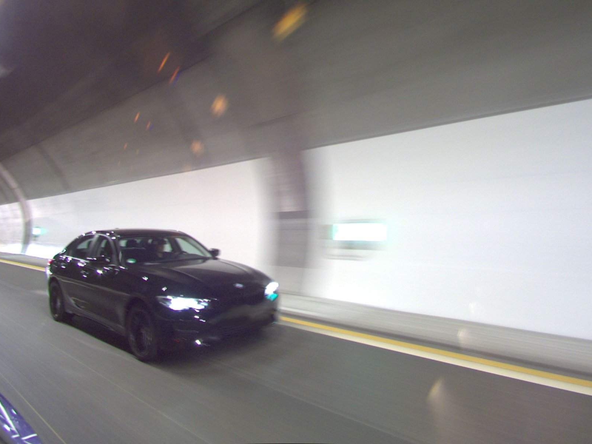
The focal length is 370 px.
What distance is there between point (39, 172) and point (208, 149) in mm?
12576

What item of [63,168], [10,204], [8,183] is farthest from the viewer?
[10,204]

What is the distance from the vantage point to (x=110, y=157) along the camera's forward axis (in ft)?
41.6

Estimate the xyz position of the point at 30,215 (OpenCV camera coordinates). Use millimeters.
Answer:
(-14834, -375, 20510)

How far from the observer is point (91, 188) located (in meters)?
14.8

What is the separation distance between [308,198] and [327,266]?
4.91ft

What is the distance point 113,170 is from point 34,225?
10.9 metres

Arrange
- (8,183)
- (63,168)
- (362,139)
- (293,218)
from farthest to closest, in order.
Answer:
(8,183), (63,168), (293,218), (362,139)

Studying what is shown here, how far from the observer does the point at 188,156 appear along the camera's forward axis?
10122 millimetres

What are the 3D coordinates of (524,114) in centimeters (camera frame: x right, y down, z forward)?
(320, -146, 520)

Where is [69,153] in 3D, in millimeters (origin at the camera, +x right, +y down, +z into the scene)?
(-8774, -2582, 14226)

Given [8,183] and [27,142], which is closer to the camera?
[27,142]

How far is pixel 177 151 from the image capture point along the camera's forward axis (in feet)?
33.9

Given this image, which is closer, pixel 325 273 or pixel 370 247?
pixel 370 247

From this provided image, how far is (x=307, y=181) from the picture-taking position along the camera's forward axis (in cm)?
785

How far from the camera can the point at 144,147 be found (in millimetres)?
11190

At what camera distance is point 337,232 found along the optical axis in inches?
292

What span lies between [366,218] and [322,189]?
3.85ft

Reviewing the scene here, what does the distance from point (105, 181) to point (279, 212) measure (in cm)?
859

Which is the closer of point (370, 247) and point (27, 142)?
point (370, 247)

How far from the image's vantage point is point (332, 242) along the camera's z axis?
7521 millimetres

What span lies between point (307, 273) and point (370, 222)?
177cm

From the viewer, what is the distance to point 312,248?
307 inches
